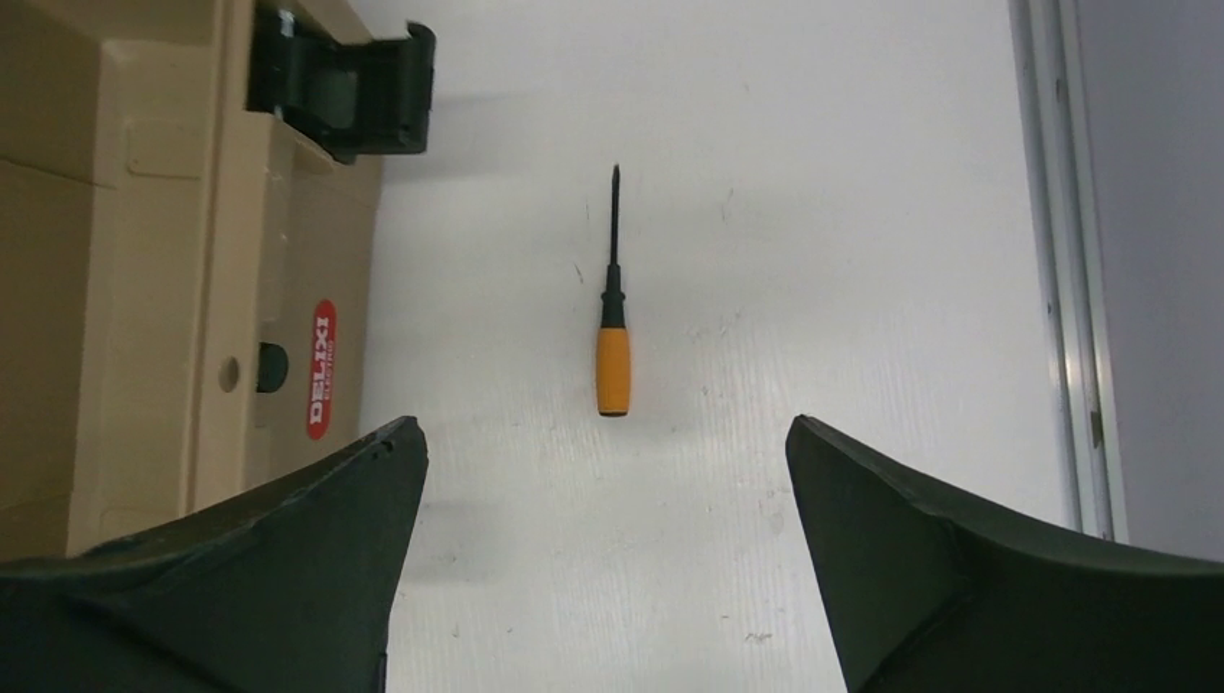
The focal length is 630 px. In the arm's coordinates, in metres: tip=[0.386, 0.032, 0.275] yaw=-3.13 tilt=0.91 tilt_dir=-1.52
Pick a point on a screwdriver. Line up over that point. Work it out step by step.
Screwdriver: pixel (614, 374)
Going straight down, the gripper lands at: (630, 390)
Offset right in the image ≈ -0.010 m
Offset up in the image ≈ 0.009 m
Image right, in the arm's axes = (cos(yaw), sin(yaw)) = (cos(-3.13), sin(-3.13)) = (-1.000, -0.012)
Image up, in the arm's axes = (-sin(yaw), cos(yaw)) = (0.012, -1.000)
Move = offset right * image right + offset up * image up = -0.010 * (-1.000, -0.012) + 0.009 * (0.012, -1.000) = (0.010, -0.009) m
Target = tip + move = (0.386, 0.032) + (0.010, -0.009) = (0.396, 0.023) m
Distance to move = sqrt(0.010^2 + (-0.009)^2) = 0.013 m
Lined up before the move (within 0.02 m)? 0.013 < 0.02, so yes
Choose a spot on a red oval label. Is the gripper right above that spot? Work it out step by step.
Red oval label: pixel (325, 311)
Going straight down, the gripper lands at: (630, 390)
Offset right in the image ≈ -0.167 m
Offset up in the image ≈ 0.046 m
Image right, in the arm's axes = (cos(yaw), sin(yaw)) = (cos(-3.13), sin(-3.13)) = (-1.000, -0.012)
Image up, in the arm's axes = (-sin(yaw), cos(yaw)) = (0.012, -1.000)
Move = offset right * image right + offset up * image up = -0.167 * (-1.000, -0.012) + 0.046 * (0.012, -1.000) = (0.168, -0.044) m
Target = tip + move = (0.386, 0.032) + (0.168, -0.044) = (0.554, -0.012) m
Distance to move = sqrt(0.168^2 + (-0.044)^2) = 0.174 m
Lined up (within 0.02 m)? 0.174 >= 0.02, so no
